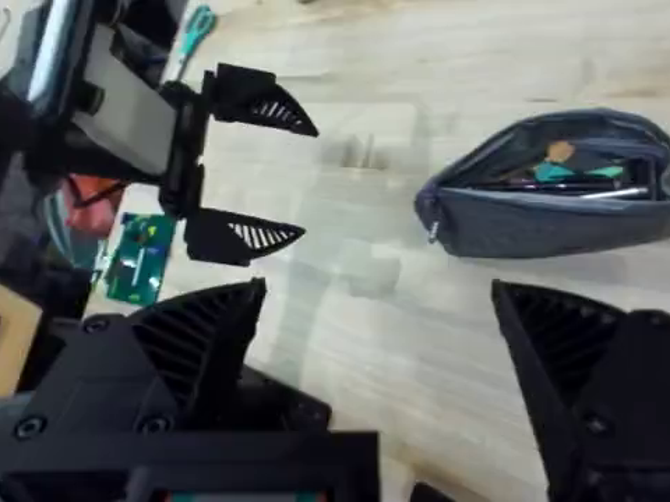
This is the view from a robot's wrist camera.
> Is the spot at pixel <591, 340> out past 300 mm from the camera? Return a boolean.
false
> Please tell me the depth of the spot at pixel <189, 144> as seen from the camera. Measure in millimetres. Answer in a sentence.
Relative to the camera, the spot at pixel <189, 144> sits at a depth of 438 mm.
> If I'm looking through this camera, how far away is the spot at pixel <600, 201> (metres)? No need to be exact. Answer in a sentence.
In camera coordinates, the spot at pixel <600, 201> has a depth of 0.40 m.
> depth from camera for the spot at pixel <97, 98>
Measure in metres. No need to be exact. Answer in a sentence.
Relative to the camera, the spot at pixel <97, 98> sits at a depth of 0.36 m.
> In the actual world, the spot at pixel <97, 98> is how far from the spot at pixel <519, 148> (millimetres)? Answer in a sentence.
The real-world distance between the spot at pixel <97, 98> and the spot at pixel <519, 148> is approximately 339 mm.
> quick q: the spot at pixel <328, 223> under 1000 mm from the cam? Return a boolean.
true
